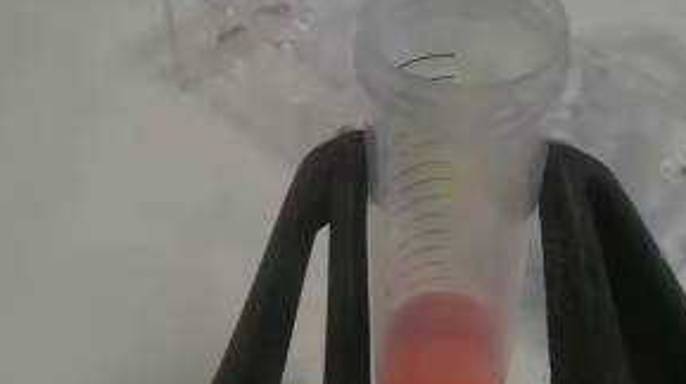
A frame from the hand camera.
The surface at (466, 276) sits thirteen centimetres from the camera.
The surface at (466, 276) and the surface at (267, 157) are twenty-four centimetres apart.
The estimated depth of the surface at (155, 269) from the camera is thirty-two centimetres.
The 3D distance between the surface at (148, 330) and the surface at (169, 344) comes to one centimetre.
Of the two, the surface at (169, 344) and the surface at (3, 136), the one nearest the camera is the surface at (169, 344).
In camera coordinates, the surface at (124, 231) has a depth of thirty-three centimetres.
The surface at (148, 330) appears at a camera distance of thirty centimetres.
The surface at (267, 157) appears at a camera distance of thirty-six centimetres.
